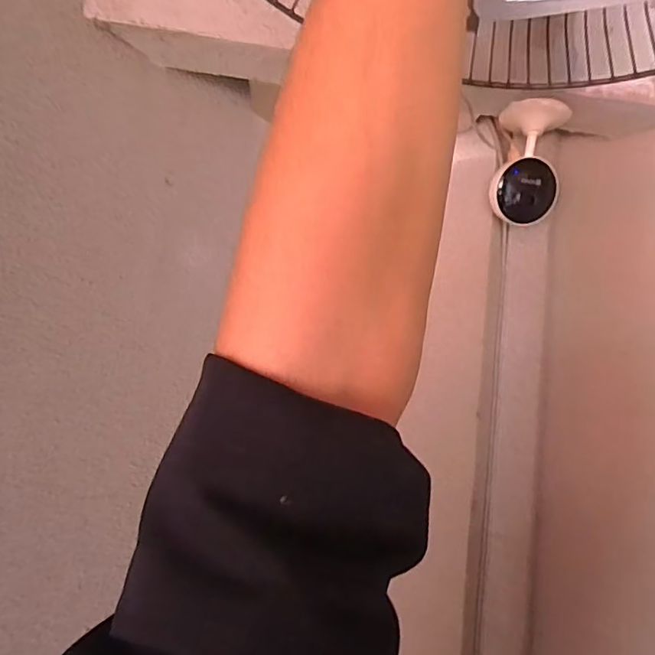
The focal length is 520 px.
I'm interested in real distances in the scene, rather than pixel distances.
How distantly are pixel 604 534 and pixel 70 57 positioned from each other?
63.2cm

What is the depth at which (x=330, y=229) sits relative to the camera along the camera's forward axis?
0.163m

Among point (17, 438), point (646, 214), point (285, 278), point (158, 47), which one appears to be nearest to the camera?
point (285, 278)

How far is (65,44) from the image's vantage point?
403mm

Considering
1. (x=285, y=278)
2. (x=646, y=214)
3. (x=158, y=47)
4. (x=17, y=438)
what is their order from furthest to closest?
(x=646, y=214), (x=158, y=47), (x=17, y=438), (x=285, y=278)

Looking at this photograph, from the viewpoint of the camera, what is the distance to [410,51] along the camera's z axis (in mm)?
173

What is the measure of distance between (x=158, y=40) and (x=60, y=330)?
251 mm

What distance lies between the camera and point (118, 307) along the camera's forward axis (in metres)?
0.439

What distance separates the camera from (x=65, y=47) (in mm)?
402

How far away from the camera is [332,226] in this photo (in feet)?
0.533

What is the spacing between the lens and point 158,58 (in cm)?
44.6

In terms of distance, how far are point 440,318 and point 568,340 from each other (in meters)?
0.128

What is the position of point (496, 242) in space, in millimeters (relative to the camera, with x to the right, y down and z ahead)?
(175, -88, 539)

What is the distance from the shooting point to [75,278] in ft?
1.356

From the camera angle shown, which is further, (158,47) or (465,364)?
(465,364)

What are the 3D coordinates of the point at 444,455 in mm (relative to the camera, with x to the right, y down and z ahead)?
(119, 130, 529)

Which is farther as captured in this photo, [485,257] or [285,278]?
[485,257]

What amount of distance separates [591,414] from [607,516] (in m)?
0.098

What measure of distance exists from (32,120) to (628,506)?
0.610 m

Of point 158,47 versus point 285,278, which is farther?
point 158,47

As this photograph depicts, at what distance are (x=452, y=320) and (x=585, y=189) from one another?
0.619ft

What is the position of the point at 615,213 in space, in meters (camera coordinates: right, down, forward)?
(0.283, -0.112, 0.511)

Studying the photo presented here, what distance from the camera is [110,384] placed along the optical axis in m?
0.383
